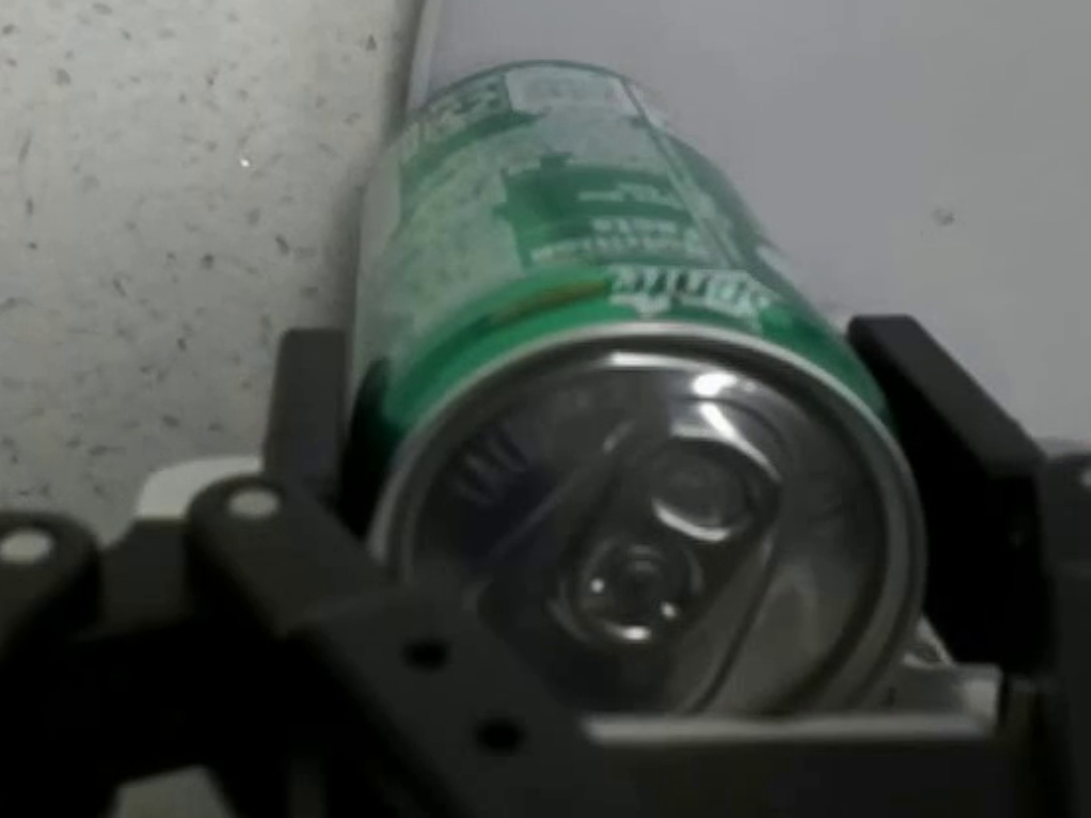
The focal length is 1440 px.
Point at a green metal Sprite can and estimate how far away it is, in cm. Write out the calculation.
Location: (640, 470)
Opposite edges: (361, 389), (876, 389)
Span in the image = 876 - 361 = 515 px
Real span: about 5.0 cm
Distance from the camera = focal length * real span / span in the image = 1440 * 5.0 / 515 = 14.0 cm
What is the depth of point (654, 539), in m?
0.141
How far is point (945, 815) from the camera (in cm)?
8.7
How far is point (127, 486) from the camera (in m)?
0.280
